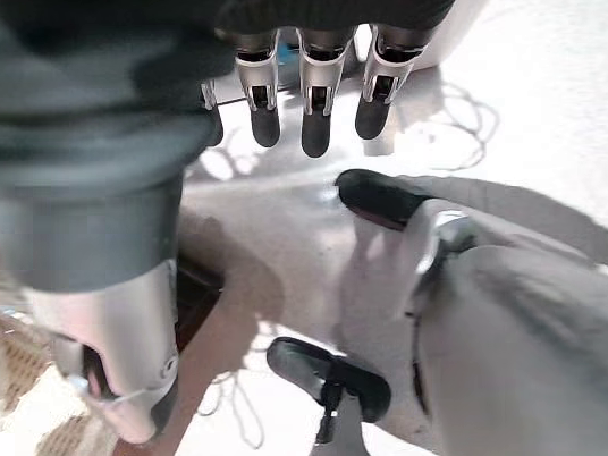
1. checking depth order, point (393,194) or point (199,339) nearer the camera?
point (393,194)
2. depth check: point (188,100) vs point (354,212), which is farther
point (354,212)
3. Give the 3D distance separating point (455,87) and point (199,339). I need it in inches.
22.9
